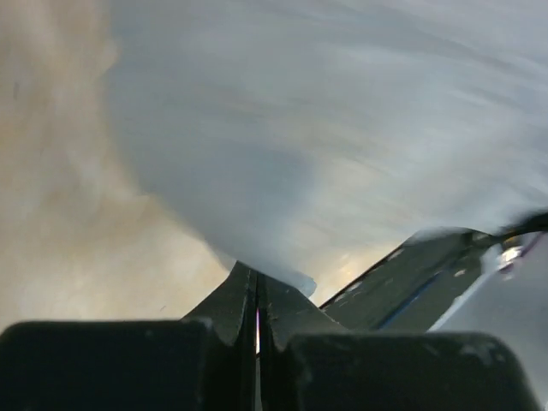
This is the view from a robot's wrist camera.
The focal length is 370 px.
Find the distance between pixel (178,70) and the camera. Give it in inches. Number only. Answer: 8.4
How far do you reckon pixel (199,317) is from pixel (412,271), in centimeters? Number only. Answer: 35.5
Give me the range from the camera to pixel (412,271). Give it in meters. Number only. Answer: 0.391
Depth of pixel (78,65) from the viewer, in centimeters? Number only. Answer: 18.9
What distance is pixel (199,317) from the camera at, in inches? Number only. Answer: 3.0
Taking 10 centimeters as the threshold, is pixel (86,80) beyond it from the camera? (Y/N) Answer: Y
